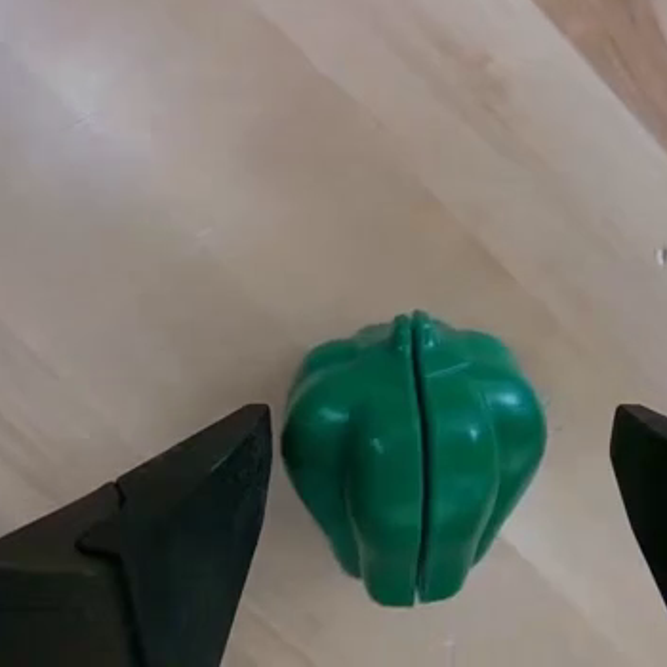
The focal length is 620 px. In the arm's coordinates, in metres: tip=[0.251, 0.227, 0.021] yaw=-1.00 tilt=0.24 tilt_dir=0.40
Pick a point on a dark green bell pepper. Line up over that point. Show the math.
Dark green bell pepper: pixel (418, 454)
Spot straight below the gripper: (455, 436)
Error right in the image ≈ -0.007 m
Error up in the image ≈ -0.002 m
Image right, in the arm's axes = (cos(yaw), sin(yaw)) = (cos(-1.00), sin(-1.00)) = (0.540, -0.841)
Image up, in the arm's axes = (-sin(yaw), cos(yaw)) = (0.841, 0.540)
Move = error right · image right + error up · image up = -0.007 · (0.540, -0.841) + (-0.002) · (0.841, 0.540) = (-0.005, 0.005) m
New position = tip + move = (0.251, 0.227) + (-0.005, 0.005) = (0.246, 0.232) m
Length of the move = √((-0.005)² + 0.005²) = 0.007 m
Lined up to begin with (within 0.02 m)? 0.007 < 0.02, so yes
